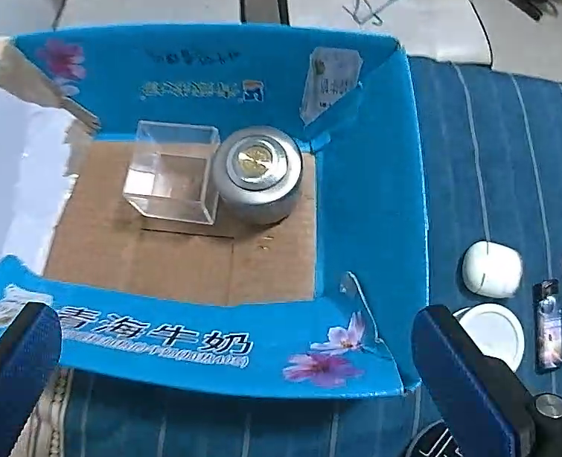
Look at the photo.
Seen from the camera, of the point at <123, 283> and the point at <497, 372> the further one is the point at <123, 283>.
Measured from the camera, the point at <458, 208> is 398 millimetres away.
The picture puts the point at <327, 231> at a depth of 378 millimetres.
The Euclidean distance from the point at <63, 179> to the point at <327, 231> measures 243 millimetres.
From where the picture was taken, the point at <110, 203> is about 394 millimetres away.
